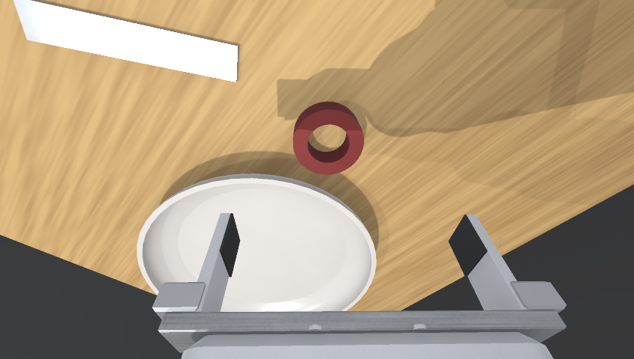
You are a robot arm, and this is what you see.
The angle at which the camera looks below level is 57°.
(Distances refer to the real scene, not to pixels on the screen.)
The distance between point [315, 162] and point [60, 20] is 0.184 metres.
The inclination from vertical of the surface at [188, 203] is 60°.
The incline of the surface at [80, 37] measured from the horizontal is 0°.
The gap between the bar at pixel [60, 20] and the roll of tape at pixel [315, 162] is 0.051 metres.
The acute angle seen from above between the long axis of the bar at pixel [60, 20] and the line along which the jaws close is 10°.
